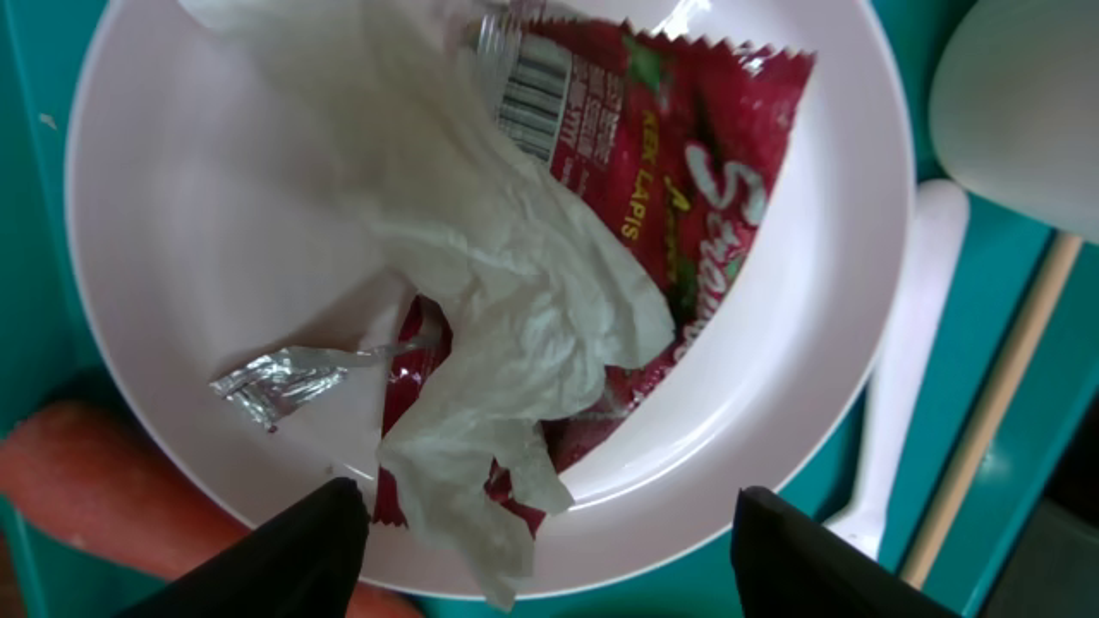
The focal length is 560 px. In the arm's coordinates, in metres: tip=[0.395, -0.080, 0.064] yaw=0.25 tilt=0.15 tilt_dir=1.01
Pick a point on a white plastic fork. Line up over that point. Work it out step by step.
White plastic fork: pixel (940, 220)
Spot straight below the gripper: (535, 444)
Gap right in the picture ≈ 0.110 m
Gap up in the picture ≈ 0.038 m
Picture right, in the arm's axes = (cos(yaw), sin(yaw)) = (cos(0.25), sin(0.25)) = (0.969, 0.247)
Picture up, in the arm's axes = (-sin(yaw), cos(yaw)) = (-0.247, 0.969)
Move = gap right · picture right + gap up · picture up = 0.110 · (0.969, 0.247) + 0.038 · (-0.247, 0.969) = (0.097, 0.064) m
Target = tip + move = (0.395, -0.080) + (0.097, 0.064) = (0.492, -0.016) m
Length of the move = √(0.097² + 0.064²) = 0.116 m
Lined up before the move (within 0.02 m)? 0.116 ≥ 0.02, so no
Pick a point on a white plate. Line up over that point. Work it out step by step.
White plate: pixel (224, 260)
Spot straight below the gripper: (535, 444)
Gap right in the picture ≈ -0.073 m
Gap up in the picture ≈ 0.028 m
Picture right, in the arm's axes = (cos(yaw), sin(yaw)) = (cos(0.25), sin(0.25)) = (0.969, 0.247)
Picture up, in the arm's axes = (-sin(yaw), cos(yaw)) = (-0.247, 0.969)
Move = gap right · picture right + gap up · picture up = -0.073 · (0.969, 0.247) + 0.028 · (-0.247, 0.969) = (-0.078, 0.009) m
Target = tip + move = (0.395, -0.080) + (-0.078, 0.009) = (0.317, -0.071) m
Length of the move = √((-0.078)² + 0.009²) = 0.079 m
Lined up before the move (within 0.02 m)? 0.079 ≥ 0.02, so no
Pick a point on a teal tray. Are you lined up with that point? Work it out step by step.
Teal tray: pixel (74, 586)
Spot straight below the gripper: (535, 444)
Gap right in the picture ≈ -0.133 m
Gap up in the picture ≈ -0.069 m
Picture right, in the arm's axes = (cos(yaw), sin(yaw)) = (cos(0.25), sin(0.25)) = (0.969, 0.247)
Picture up, in the arm's axes = (-sin(yaw), cos(yaw)) = (-0.247, 0.969)
Move = gap right · picture right + gap up · picture up = -0.133 · (0.969, 0.247) + (-0.069) · (-0.247, 0.969) = (-0.112, -0.100) m
Target = tip + move = (0.395, -0.080) + (-0.112, -0.100) = (0.283, -0.180) m
Length of the move = √((-0.112)² + (-0.100)²) = 0.150 m
Lined up (within 0.02 m)? 0.150 ≥ 0.02, so no
